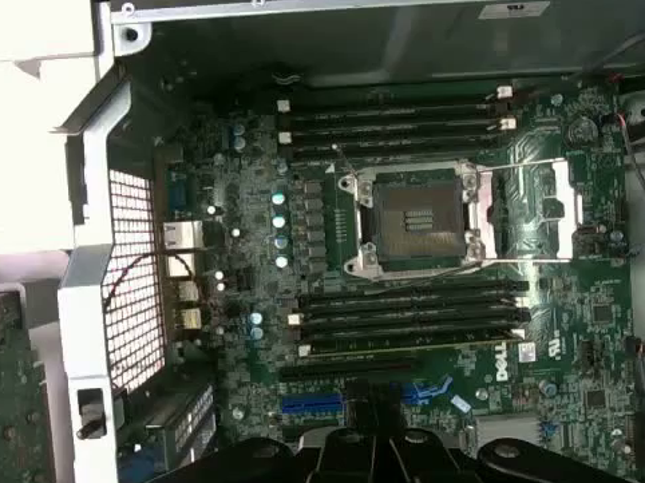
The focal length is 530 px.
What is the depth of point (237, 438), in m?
0.354
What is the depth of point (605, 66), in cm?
33.6
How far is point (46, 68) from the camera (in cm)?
20.2
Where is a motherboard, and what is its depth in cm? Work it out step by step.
Position in the image: (419, 238)
Endpoints: (169, 284), (629, 278)
Size in pixels = √((629 − 169)² + (284 − 278)²) = 460 px
True size ≈ 30.6 cm
Depth = focal length × true size ÷ size in pixels = 530 × 30.6 ÷ 460 = 35.3 cm
